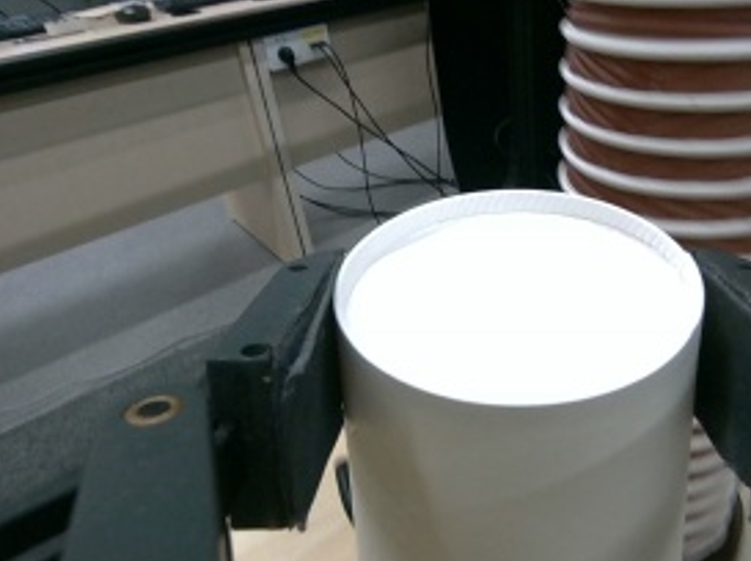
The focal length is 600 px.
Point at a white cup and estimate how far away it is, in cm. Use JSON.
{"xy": [518, 372], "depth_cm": 7.4}
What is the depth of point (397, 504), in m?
0.082
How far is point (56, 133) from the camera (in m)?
1.262
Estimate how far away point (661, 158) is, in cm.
18.6
